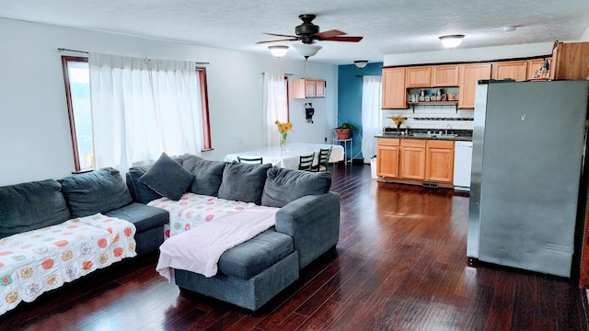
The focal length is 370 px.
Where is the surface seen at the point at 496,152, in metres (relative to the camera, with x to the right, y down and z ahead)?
(1.85, -0.12, 3.42)

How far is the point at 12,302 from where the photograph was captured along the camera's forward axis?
9.00ft

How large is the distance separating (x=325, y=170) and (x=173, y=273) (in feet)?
12.5

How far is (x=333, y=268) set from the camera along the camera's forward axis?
354cm

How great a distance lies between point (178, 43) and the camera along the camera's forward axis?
5398mm

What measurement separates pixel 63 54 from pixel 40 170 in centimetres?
131

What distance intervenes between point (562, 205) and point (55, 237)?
4.37 meters

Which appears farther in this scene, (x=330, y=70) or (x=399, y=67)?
(x=330, y=70)

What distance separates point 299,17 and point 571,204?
301 cm

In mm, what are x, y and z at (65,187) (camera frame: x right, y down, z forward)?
(-2347, 222, 3820)

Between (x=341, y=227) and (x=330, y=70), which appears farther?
(x=330, y=70)

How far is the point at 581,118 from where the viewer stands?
3.08 m

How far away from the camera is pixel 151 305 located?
293cm

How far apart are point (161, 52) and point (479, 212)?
4.47 meters

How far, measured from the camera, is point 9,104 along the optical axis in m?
3.74

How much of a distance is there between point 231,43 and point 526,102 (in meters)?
3.97

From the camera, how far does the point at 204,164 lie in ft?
15.6

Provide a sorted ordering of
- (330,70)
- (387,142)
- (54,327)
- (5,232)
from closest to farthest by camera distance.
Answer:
(54,327)
(5,232)
(387,142)
(330,70)

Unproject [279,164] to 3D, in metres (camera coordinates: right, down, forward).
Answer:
(-0.23, -0.02, 5.52)

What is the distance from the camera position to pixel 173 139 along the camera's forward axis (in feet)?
17.7

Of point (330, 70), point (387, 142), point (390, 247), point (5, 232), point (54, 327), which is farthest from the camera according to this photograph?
point (330, 70)

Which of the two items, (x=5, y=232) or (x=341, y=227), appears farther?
(x=341, y=227)

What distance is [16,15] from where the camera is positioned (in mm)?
3545
